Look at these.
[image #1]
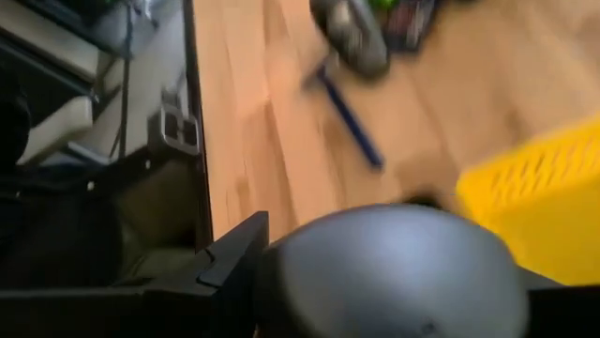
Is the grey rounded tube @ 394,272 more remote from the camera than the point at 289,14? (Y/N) N
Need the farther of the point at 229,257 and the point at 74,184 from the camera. the point at 74,184
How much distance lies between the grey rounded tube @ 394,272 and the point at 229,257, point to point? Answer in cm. 3.6 cm
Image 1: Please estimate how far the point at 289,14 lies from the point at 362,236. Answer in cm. 33.2 cm
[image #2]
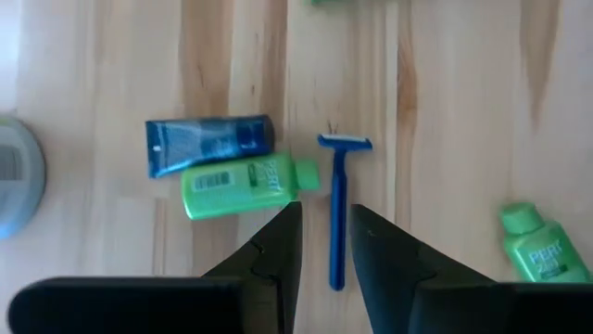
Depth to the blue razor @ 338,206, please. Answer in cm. 22.3 cm
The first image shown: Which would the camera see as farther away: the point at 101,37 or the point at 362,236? the point at 101,37
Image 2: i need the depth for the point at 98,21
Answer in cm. 24.1 cm
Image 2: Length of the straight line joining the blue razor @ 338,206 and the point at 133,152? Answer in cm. 16.5 cm
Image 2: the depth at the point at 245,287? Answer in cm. 3.6 cm
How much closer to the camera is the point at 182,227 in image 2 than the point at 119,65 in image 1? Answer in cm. 219.4 cm
